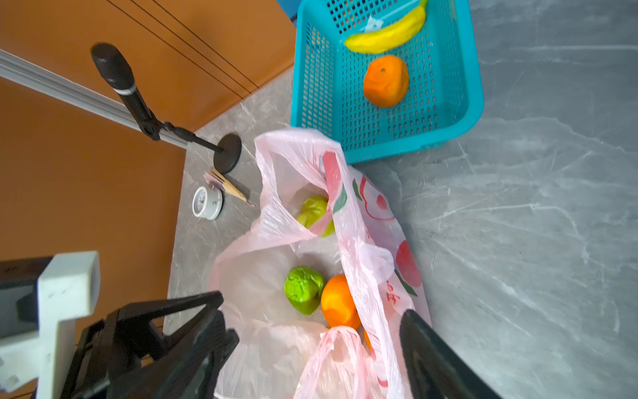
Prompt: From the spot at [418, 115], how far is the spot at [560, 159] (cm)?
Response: about 17.8 centimeters

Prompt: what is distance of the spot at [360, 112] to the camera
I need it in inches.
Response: about 17.1 inches

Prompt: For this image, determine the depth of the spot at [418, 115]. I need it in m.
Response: about 0.368 meters

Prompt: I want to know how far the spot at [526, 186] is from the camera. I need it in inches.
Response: about 10.9 inches

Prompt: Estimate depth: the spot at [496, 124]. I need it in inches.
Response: about 12.1 inches

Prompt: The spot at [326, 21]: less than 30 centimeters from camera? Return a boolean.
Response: false

